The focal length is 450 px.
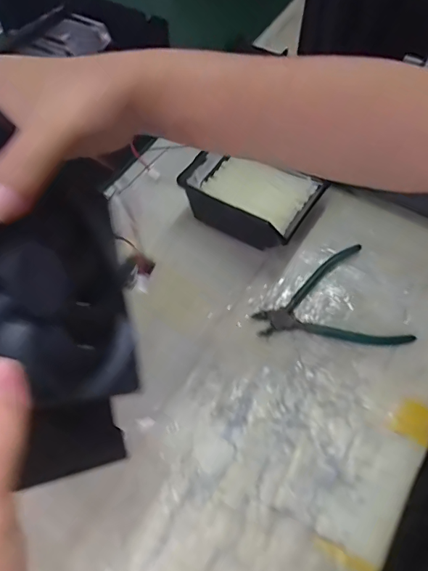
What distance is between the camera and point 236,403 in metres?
0.414

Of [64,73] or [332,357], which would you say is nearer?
[64,73]

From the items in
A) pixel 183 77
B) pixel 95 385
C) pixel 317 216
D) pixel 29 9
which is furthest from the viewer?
pixel 29 9

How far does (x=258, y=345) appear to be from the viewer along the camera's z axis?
17.69 inches

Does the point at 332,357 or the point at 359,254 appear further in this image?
the point at 359,254

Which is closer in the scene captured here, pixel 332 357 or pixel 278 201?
pixel 332 357

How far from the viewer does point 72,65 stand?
0.244m

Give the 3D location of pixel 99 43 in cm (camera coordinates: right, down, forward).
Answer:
(-14.7, -31.0, 59.0)

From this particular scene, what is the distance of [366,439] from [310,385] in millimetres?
64

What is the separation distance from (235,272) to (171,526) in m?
0.263

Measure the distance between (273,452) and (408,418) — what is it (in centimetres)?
12.5

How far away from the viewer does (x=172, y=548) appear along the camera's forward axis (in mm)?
349

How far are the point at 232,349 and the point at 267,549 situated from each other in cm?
17.9

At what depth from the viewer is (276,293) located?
0.480 meters

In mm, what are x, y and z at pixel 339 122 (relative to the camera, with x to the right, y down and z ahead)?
(80, -104, 299)

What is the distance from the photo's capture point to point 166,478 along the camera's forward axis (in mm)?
377

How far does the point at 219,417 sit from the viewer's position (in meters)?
0.406

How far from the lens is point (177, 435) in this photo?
0.395 m

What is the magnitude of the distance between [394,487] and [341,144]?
0.273 m

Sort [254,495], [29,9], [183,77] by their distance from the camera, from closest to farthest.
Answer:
[183,77] → [254,495] → [29,9]

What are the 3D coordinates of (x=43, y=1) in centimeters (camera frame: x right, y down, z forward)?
(-24.1, -40.2, 64.8)

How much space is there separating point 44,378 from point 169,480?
214mm

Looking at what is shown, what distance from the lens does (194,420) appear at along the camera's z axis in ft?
1.321
